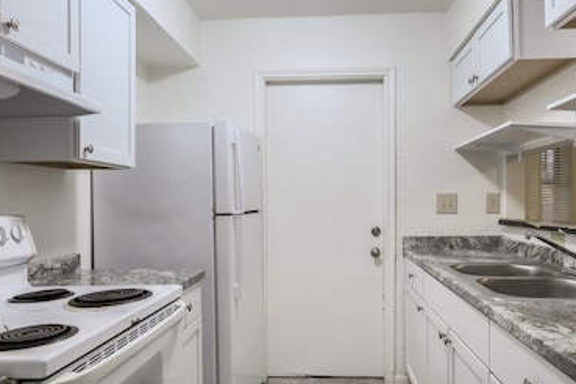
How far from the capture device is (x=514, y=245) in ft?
8.09

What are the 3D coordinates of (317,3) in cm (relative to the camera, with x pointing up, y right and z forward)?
(113, 18, 268)

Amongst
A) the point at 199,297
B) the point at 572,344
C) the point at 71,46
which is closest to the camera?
the point at 572,344

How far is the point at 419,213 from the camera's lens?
274cm

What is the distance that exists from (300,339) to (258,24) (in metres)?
2.09

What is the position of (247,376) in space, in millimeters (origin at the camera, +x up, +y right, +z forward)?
(-1011, -220, 2328)

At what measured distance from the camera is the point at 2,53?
120cm

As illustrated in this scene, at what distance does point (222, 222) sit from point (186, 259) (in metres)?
0.25

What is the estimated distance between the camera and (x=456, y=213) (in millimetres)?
2710

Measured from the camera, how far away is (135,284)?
1657 millimetres

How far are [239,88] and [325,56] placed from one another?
0.59 m

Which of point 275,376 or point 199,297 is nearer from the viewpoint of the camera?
point 199,297

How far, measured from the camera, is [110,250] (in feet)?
6.99

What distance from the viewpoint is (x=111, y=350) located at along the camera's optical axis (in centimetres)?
101

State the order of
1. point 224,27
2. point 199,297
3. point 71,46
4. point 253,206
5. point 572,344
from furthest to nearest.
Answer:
point 224,27 → point 253,206 → point 199,297 → point 71,46 → point 572,344

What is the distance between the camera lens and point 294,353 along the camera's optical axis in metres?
2.85

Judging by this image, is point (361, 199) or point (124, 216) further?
point (361, 199)

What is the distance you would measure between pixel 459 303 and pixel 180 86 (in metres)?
2.20

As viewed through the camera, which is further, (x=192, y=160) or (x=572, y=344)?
(x=192, y=160)

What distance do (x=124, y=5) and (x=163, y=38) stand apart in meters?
0.51

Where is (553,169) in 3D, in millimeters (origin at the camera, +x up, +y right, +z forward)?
(105, 1272, 2065)

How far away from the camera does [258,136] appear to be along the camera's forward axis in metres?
2.83

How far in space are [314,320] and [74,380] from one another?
7.12ft
